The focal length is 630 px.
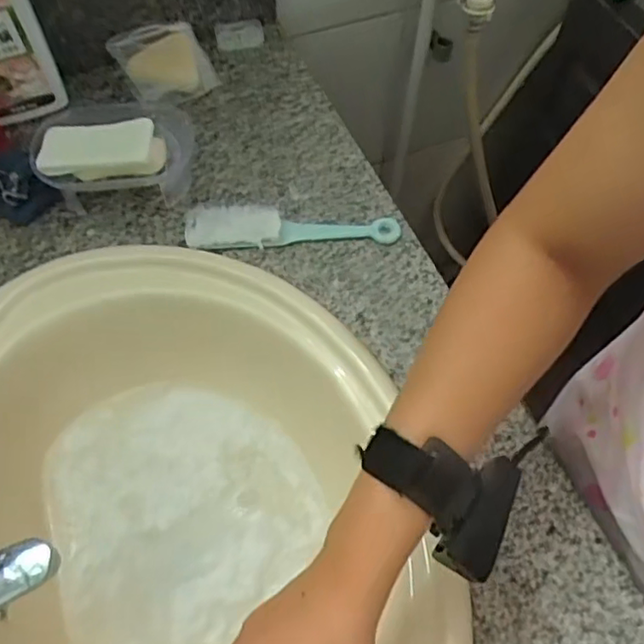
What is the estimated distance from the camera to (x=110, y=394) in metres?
0.603

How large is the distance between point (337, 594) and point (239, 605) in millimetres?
238

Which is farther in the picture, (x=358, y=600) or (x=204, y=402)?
(x=204, y=402)

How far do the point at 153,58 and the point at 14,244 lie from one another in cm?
23.9

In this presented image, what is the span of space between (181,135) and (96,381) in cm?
26.2

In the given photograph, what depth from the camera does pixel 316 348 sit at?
544 millimetres

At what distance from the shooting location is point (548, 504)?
1.634ft

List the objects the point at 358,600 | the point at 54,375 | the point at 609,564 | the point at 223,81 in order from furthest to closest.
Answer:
the point at 223,81, the point at 54,375, the point at 609,564, the point at 358,600

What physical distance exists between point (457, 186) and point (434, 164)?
94 mm

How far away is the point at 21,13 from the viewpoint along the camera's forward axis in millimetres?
590

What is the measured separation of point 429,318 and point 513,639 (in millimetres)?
261

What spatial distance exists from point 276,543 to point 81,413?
22.0cm

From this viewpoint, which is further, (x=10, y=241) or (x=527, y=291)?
(x=10, y=241)

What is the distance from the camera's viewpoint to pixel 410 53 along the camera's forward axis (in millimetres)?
941

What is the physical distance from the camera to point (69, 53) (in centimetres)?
66.8

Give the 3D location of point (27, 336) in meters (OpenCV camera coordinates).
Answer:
(-0.265, 0.013, 0.567)

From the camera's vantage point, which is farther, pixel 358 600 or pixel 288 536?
pixel 288 536

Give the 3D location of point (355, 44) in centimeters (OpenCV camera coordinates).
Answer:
(4.7, -38.6, 86.1)

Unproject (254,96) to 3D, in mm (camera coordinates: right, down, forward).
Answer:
(-75, -249, 685)

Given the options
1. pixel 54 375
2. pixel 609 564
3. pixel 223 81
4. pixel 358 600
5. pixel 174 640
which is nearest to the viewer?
pixel 358 600

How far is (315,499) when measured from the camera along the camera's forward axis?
578 millimetres

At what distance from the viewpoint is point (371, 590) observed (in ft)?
1.114

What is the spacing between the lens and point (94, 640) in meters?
0.524
